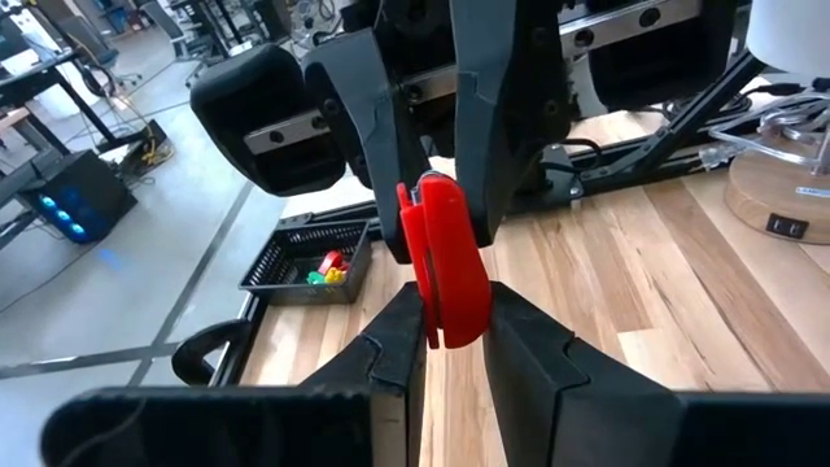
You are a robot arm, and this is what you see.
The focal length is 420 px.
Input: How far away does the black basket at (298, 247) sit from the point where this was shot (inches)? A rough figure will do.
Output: 24 inches
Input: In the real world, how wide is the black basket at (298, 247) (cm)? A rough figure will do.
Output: 16 centimeters
